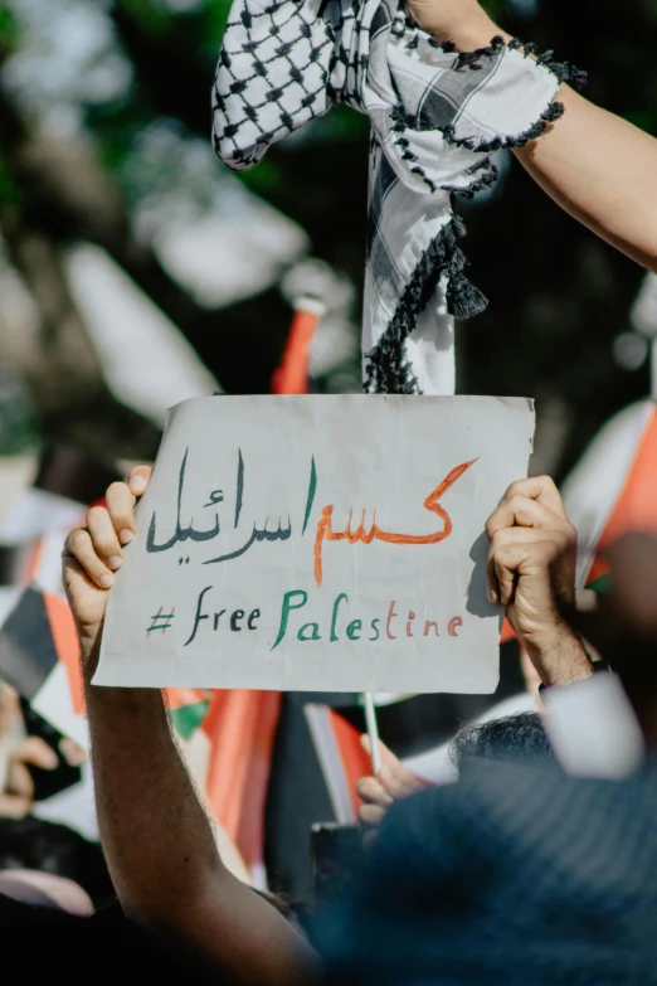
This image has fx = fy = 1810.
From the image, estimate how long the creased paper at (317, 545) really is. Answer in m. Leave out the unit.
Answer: 0.36
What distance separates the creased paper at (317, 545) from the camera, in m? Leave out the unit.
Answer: 1.50
